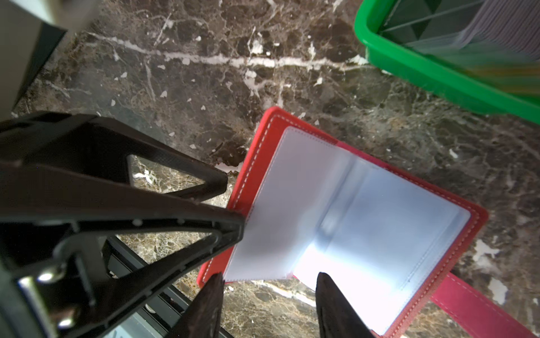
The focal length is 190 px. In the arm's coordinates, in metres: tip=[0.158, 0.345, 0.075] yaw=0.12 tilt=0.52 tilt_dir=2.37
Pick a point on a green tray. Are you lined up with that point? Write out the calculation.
Green tray: at (422, 71)
Where the gripper would land: (282, 254)
Gap right in the image ≈ 0.069 m
Gap up in the image ≈ 0.095 m
Image right, in the arm's axes = (cos(yaw), sin(yaw)) = (cos(0.12), sin(0.12)) = (0.993, 0.120)
Image up, in the arm's axes = (-sin(yaw), cos(yaw)) = (-0.120, 0.993)
Move = gap right × image right + gap up × image up = 0.069 × (0.993, 0.120) + 0.095 × (-0.120, 0.993) = (0.057, 0.103) m
Target = tip + move = (0.158, 0.345) + (0.057, 0.103) = (0.215, 0.448) m
Distance to move = √(0.057² + 0.103²) = 0.118 m
Lined up (within 0.02 m)? 0.118 ≥ 0.02, so no
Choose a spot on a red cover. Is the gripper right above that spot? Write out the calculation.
Red cover: at (276, 120)
Where the gripper would land: (282, 254)
Gap right in the image ≈ 0.006 m, after correcting for the viewing angle (in raw pixels, the point is left of the landing spot)
Gap up in the image ≈ 0.075 m
Image right, in the arm's axes = (cos(yaw), sin(yaw)) = (cos(0.12), sin(0.12)) = (0.993, 0.120)
Image up, in the arm's axes = (-sin(yaw), cos(yaw)) = (-0.120, 0.993)
Move = gap right × image right + gap up × image up = 0.006 × (0.993, 0.120) + 0.075 × (-0.120, 0.993) = (-0.003, 0.075) m
Target = tip + move = (0.158, 0.345) + (-0.003, 0.075) = (0.155, 0.420) m
Distance to move = √((-0.003)² + 0.075²) = 0.075 m
Lined up (within 0.02 m)? 0.075 ≥ 0.02, so no
